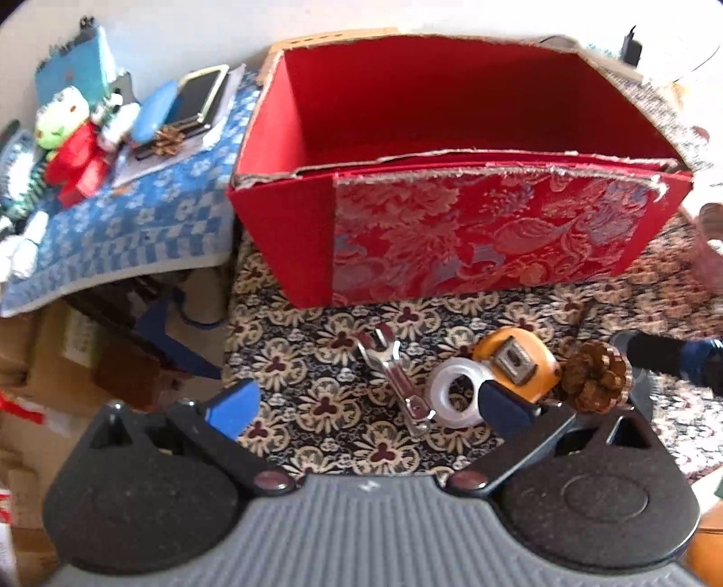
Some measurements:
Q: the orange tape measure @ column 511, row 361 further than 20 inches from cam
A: no
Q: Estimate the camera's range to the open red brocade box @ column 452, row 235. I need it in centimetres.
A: approximately 17.6 centimetres
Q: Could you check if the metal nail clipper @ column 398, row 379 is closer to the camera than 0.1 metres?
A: no
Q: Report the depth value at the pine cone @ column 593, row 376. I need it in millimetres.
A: approximately 172 millimetres
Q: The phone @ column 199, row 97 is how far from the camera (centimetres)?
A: approximately 42.0 centimetres
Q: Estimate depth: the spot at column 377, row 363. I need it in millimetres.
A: approximately 209 millimetres
